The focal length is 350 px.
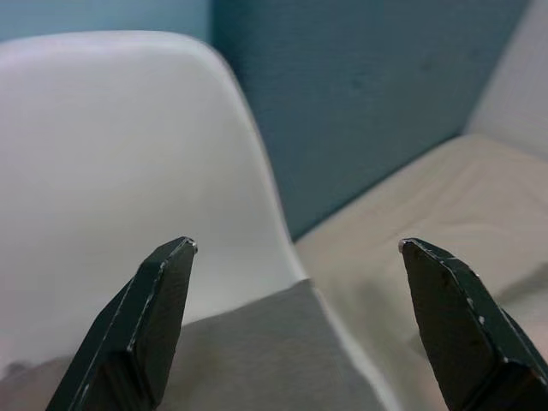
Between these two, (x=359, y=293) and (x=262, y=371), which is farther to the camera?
(x=359, y=293)

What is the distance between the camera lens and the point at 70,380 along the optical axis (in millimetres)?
62

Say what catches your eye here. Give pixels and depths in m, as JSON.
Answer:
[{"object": "pillow", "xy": [257, 359], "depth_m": 0.400}]

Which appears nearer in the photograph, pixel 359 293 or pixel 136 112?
pixel 136 112

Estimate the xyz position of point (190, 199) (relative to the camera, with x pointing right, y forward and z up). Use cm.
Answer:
(-10.2, 41.3, 0.7)

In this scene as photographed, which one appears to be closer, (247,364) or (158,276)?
(158,276)

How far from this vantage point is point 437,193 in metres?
0.812

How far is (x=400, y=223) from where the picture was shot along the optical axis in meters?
0.741

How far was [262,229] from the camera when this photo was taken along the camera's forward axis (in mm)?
491

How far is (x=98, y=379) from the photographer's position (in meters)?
0.064

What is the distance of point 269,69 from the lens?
39.1 centimetres

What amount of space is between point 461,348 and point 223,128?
0.360 meters

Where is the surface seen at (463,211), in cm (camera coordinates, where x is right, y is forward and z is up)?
(41.8, 77.7, -1.6)

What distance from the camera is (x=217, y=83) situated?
1.250 ft

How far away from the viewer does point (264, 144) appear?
1.445ft

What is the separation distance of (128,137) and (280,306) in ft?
0.933

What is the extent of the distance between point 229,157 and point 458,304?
361 millimetres

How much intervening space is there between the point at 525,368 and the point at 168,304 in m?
0.074
